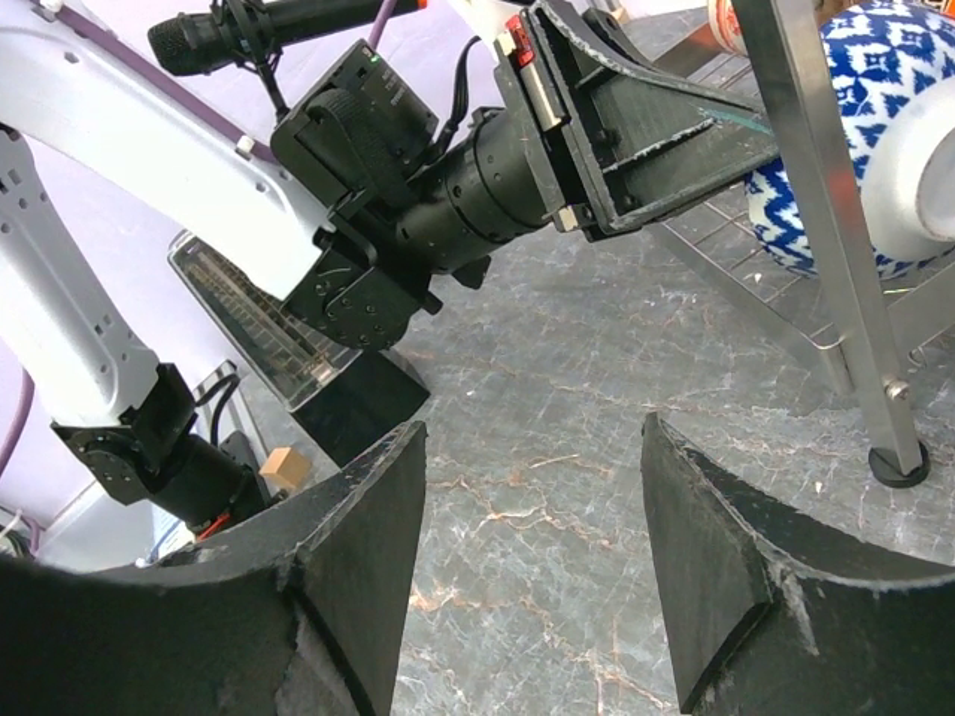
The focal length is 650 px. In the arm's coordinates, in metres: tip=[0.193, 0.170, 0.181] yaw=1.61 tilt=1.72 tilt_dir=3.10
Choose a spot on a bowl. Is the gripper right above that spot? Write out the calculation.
Bowl: at (922, 73)
Going straight down, the gripper lands at: (762, 696)
Error right in the picture ≈ 0.137 m
Error up in the picture ≈ 0.134 m
Picture right, in the arm's axes = (cos(yaw), sin(yaw)) = (cos(1.61), sin(1.61)) = (-0.039, 0.999)
Picture up, in the arm's axes = (-sin(yaw), cos(yaw)) = (-0.999, -0.039)
Move = error right · picture right + error up · picture up = 0.137 · (-0.039, 0.999) + 0.134 · (-0.999, -0.039) = (-0.139, 0.132) m
New position = tip + move = (0.193, 0.170) + (-0.139, 0.132) = (0.054, 0.302) m
Length of the move = √((-0.139)² + 0.132²) = 0.192 m
Lined up (within 0.02 m)? 0.192 ≥ 0.02, so no
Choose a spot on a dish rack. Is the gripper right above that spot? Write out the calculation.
Dish rack: at (848, 321)
Going straight down, the gripper lands at: (762, 696)
Error right in the picture ≈ 0.081 m
Error up in the picture ≈ 0.075 m
Picture right, in the arm's axes = (cos(yaw), sin(yaw)) = (cos(1.61), sin(1.61)) = (-0.039, 0.999)
Picture up, in the arm's axes = (-sin(yaw), cos(yaw)) = (-0.999, -0.039)
Move = error right · picture right + error up · picture up = 0.081 · (-0.039, 0.999) + 0.075 · (-0.999, -0.039) = (-0.078, 0.078) m
New position = tip + move = (0.193, 0.170) + (-0.078, 0.078) = (0.115, 0.248) m
Length of the move = √((-0.078)² + 0.078²) = 0.110 m
Lined up (within 0.02 m)? 0.110 ≥ 0.02, so no
